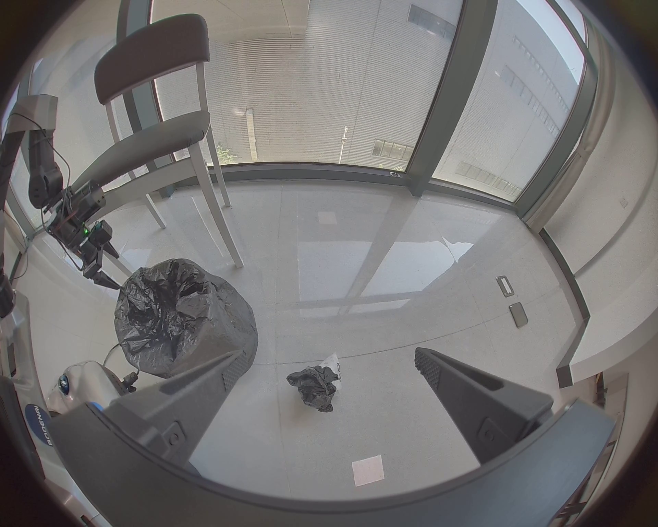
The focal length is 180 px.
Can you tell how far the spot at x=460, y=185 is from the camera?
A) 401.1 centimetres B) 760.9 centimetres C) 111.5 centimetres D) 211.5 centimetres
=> C
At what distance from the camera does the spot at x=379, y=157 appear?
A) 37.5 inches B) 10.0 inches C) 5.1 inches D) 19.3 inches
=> A
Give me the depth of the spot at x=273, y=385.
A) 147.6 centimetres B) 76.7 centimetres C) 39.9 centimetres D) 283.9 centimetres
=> C
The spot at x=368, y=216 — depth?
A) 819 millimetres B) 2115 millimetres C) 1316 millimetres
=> A
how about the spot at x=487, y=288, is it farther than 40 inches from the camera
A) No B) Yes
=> A
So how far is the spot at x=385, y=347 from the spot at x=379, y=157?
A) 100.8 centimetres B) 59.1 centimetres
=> A
